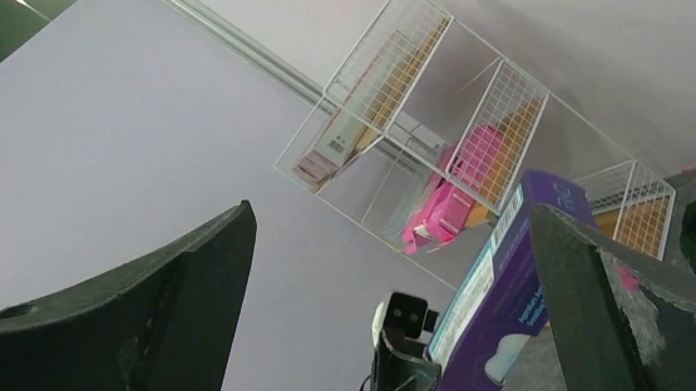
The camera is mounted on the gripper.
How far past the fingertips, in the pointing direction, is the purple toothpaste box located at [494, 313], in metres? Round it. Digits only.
0.03
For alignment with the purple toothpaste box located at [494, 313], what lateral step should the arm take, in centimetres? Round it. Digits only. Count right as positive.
+6
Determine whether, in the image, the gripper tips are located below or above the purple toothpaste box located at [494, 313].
above
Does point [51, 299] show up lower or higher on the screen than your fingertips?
lower
